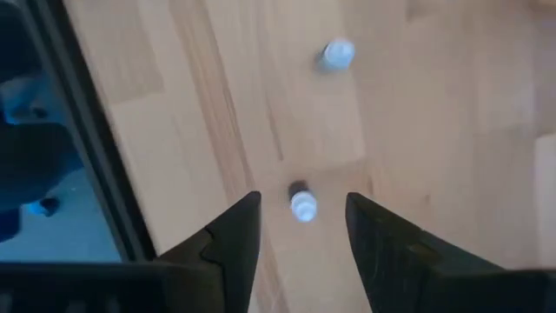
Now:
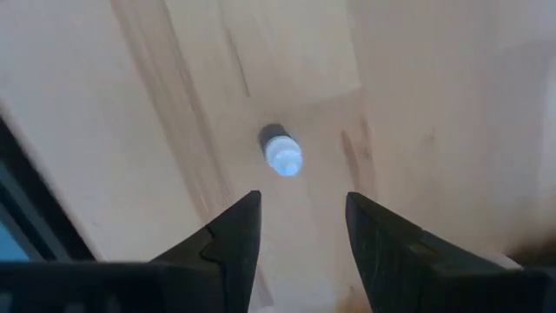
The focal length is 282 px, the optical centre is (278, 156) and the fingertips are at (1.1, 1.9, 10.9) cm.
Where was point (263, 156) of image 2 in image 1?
[290, 204]
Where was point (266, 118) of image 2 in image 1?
[294, 176]
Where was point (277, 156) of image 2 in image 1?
[299, 205]
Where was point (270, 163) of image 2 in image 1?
[293, 210]
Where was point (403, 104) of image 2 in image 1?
[402, 170]
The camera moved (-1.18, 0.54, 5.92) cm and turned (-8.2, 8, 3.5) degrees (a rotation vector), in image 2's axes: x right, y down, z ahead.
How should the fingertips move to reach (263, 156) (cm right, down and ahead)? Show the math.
Same point in image 1: (290, 204)
Lens distortion: small
Corrected for the turn = (290, 204) rotated by (8.2, -8, -3.5) degrees = (252, 164)
Parallax in x = 252 − 263 = -11 px
Pixels from centre = 252 − 278 = -26 px
Depth = (focal length × move right − pixels from centre × move ahead) / parallax = (282 × (-1.18) − (-26) × 5.92) / (-11) = (-332.76 − (-153.92)) / (-11) = -178.84 / (-11) = 16.3 cm
Right of the camera = (x − centre x) × depth / focal length = (263 − 278) × 16.3 / 282 = -0.9 cm
Down from the camera = (y − centre y) × depth / focal length = (156 − 156) × 16.3 / 282 = 0.0 cm
Offset = (right, down, depth) − fingertips = (-0.9, 0.0, 16.3) − (1.1, 1.9, 10.9) = (-2.0, -1.9, 5.4) cm
If I closed now, would that point be between the fingertips? no
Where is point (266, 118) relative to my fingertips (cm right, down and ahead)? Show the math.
Same point in image 1: (294, 176)
Lens distortion: small
Corrected for the turn = (294, 176) rotated by (8.2, -8, -3.5) degrees = (254, 136)
Parallax in y = 136 − 118 = 18 px
Pixels from centre = 136 − 156 = -20 px
Depth = (focal length × move down − pixels from centre × move ahead) / parallax = (282 × 0.54 − (-20) × 5.92) / 18 = (152.28 − (-118.4)) / 18 = 270.68 / 18 = 15.0 cm
Right of the camera = (x − centre x) × depth / focal length = (266 − 278) × 15.0 / 282 = -0.6 cm
Down from the camera = (y − centre y) × depth / focal length = (118 − 156) × 15.0 / 282 = -2.0 cm
Offset = (right, down, depth) − fingertips = (-0.6, -2.0, 15.0) − (1.1, 1.9, 10.9) = (-1.7, -3.9, 4.1) cm
If I closed now, would that point be between the fingertips? no
